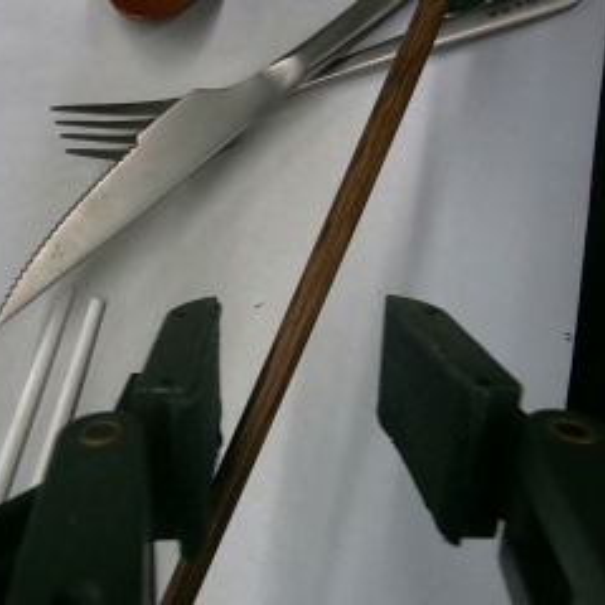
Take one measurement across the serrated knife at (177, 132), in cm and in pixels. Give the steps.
Real size ≈ 1.9 cm
Edge pixels: (164, 115), (201, 163)
Size in the image = √((201 - 164)² + (163 - 115)²) = 61 px
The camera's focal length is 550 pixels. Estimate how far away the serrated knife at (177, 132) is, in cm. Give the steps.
Distance from the camera = focal length × real size / size in the image = 550 × 1.9 / 61 = 17.1 cm
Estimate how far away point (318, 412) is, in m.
0.176
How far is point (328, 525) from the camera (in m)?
0.170
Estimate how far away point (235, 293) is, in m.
0.183
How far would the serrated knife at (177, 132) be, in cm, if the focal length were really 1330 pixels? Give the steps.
Distance from the camera = focal length × real size / size in the image = 1330 × 1.9 / 61 = 41.4 cm
